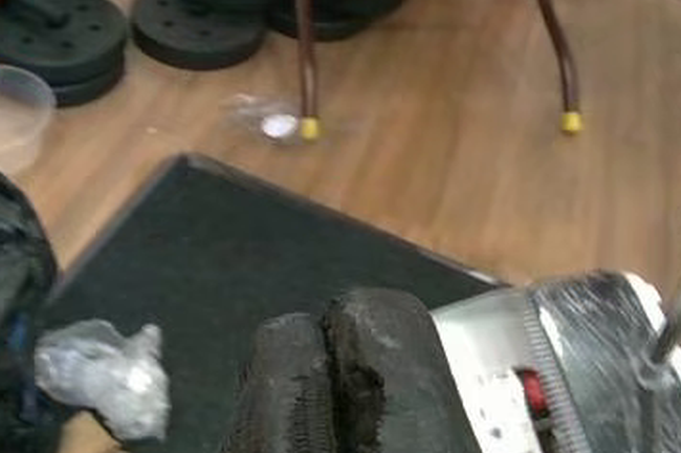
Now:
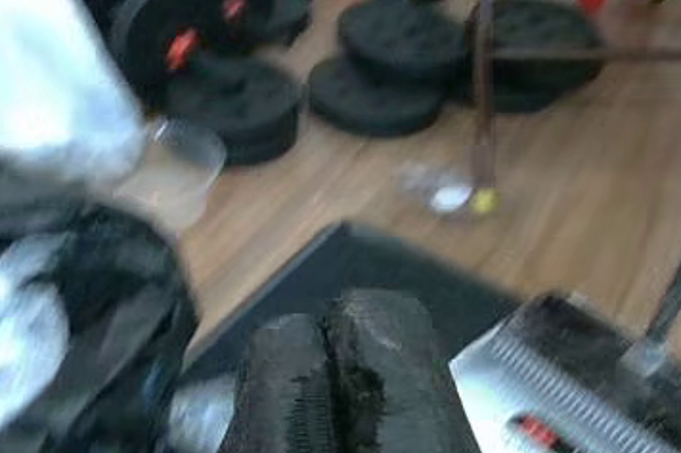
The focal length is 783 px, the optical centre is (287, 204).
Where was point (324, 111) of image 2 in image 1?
[149, 45]
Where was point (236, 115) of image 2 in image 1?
[60, 53]
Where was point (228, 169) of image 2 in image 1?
[59, 109]
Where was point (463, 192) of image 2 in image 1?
[290, 120]
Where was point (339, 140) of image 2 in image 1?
[166, 73]
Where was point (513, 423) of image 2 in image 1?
hidden
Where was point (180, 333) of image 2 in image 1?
[45, 286]
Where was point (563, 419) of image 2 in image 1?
hidden
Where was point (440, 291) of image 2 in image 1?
[277, 217]
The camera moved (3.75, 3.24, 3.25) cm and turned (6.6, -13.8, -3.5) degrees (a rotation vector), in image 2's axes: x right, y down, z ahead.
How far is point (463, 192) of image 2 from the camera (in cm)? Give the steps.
Match in image 1: (290, 120)
Lens distortion: small
With the camera's turn undone = (290, 120) rotated by (-6.6, 13.8, 3.5) degrees = (485, 216)
Parallax in y = 216 - 192 = 24 px
Pixels from centre = 216 - 204 = 12 px
Depth = (focal length * move down - pixels from centre * move ahead) / parallax = (783 * 3.24 - 12 * 3.25) / 24 = (2536.92 - 39) / 24 = 2497.92 / 24 = 104.1 cm
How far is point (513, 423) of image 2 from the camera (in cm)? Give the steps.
Match in image 1: hidden, so can't triangulate
Depth: about 76.2 cm
